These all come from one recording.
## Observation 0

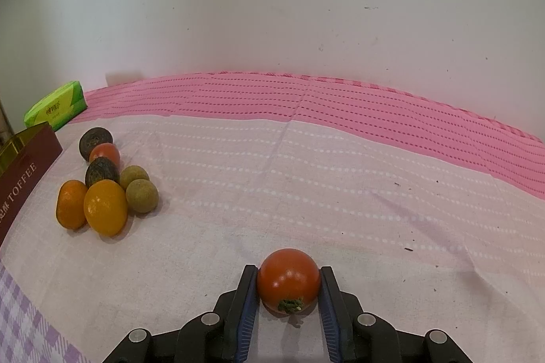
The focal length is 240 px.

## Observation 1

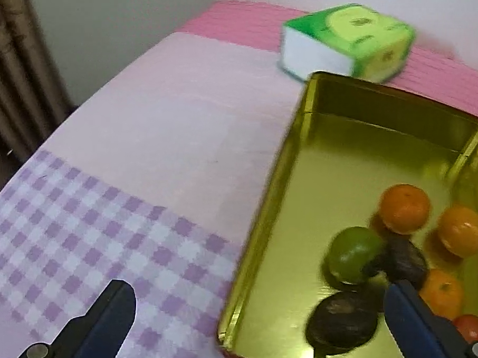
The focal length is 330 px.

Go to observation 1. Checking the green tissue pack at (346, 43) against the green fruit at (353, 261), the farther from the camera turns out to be the green tissue pack.
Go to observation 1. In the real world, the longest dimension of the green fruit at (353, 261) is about 3.7 centimetres.
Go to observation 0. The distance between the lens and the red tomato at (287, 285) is 10.1 centimetres.
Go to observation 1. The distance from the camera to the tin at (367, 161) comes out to 26.9 centimetres.
